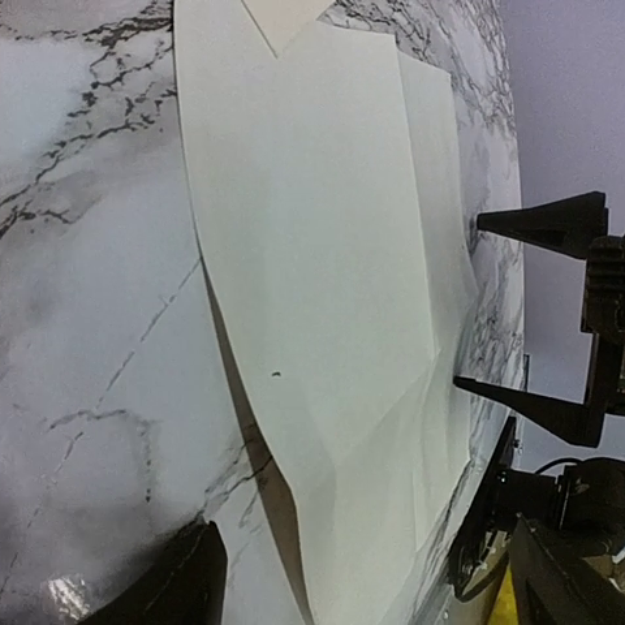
(1) How far away is the sheet located at (x=339, y=272) from the hand's fingertips? Reply in plain English.
Solution: The fingertips are 82 millimetres from the sheet located at (x=339, y=272).
